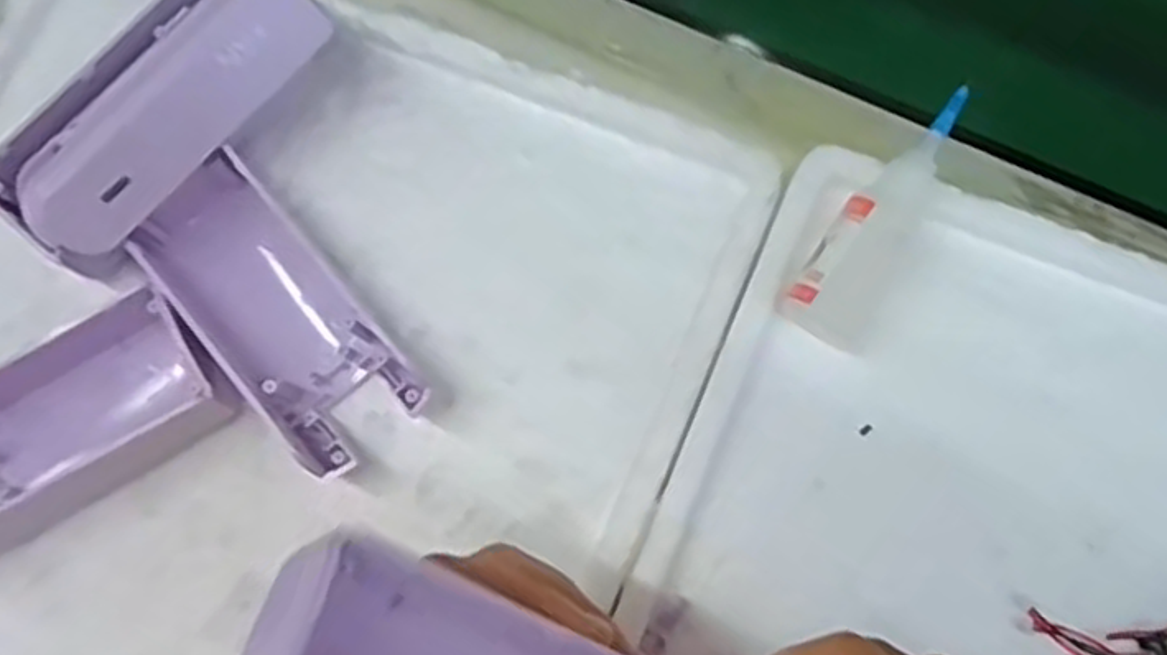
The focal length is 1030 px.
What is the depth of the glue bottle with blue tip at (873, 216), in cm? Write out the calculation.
Edges: (965, 85), (834, 348)
True size ≈ 9.3 cm
Apparent size = sqrt((965 - 834)^2 + (348 - 85)^2) = 294 px
Distance from the camera = focal length * true size / apparent size = 1030 * 9.3 / 294 = 32.6 cm
